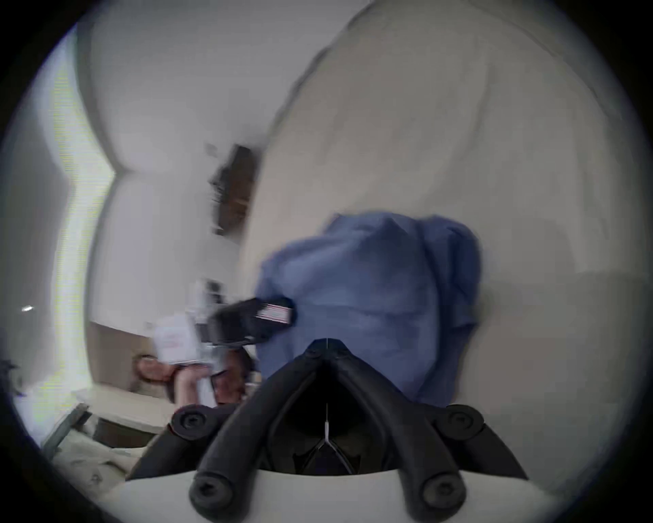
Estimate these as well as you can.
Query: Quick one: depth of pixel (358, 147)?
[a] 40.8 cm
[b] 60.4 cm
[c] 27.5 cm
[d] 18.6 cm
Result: [c] 27.5 cm
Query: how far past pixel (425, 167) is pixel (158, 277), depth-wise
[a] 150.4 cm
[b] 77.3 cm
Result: [a] 150.4 cm
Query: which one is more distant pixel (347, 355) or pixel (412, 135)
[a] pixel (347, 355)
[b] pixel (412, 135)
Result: [b] pixel (412, 135)
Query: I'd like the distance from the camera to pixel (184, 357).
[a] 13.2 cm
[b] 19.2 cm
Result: [b] 19.2 cm
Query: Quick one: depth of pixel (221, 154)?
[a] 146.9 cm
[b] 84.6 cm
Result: [a] 146.9 cm
